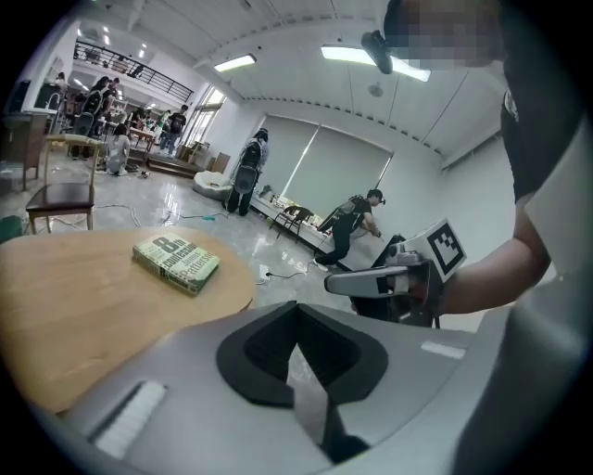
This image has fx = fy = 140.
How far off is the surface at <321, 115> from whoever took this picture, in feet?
8.5 feet
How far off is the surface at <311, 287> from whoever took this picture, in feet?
5.0 feet
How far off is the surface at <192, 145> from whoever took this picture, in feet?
11.0 feet
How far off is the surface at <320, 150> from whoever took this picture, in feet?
9.1 feet
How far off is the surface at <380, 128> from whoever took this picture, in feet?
7.1 feet
